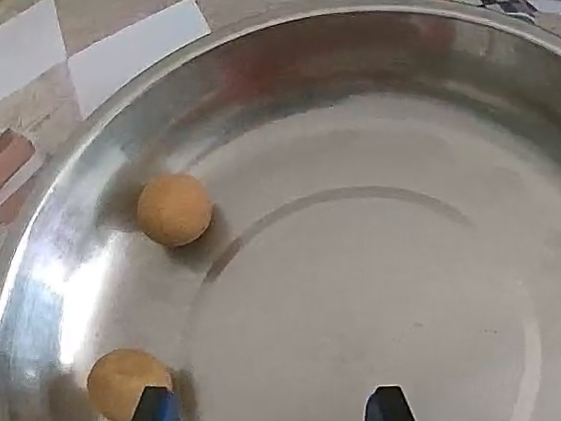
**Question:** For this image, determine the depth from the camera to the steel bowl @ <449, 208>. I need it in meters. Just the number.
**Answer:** 0.197

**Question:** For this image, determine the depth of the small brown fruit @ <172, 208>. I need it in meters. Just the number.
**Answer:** 0.200

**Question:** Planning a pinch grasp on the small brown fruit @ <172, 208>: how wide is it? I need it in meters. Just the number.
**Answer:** 0.026

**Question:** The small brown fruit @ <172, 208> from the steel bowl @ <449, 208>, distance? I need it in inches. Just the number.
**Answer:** 3.6

